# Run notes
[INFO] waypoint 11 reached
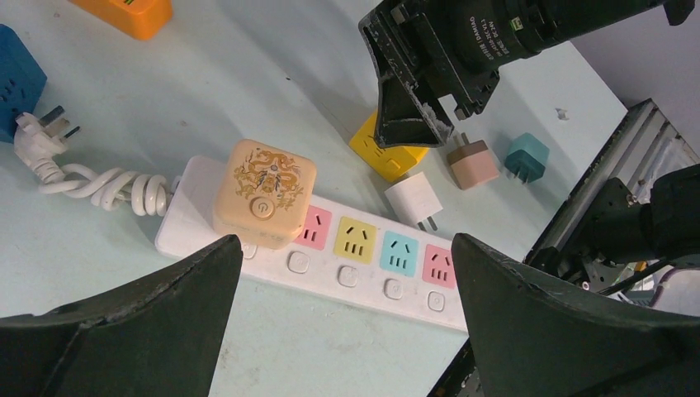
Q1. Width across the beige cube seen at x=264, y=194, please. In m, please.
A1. About 0.06 m

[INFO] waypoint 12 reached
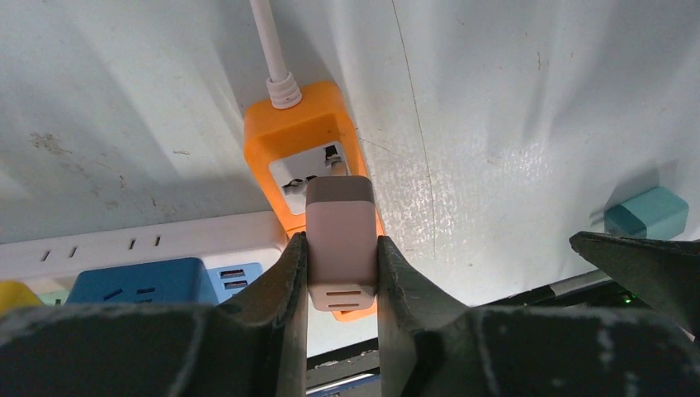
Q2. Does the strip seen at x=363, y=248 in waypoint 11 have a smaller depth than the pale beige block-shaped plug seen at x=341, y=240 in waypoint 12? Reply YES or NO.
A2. NO

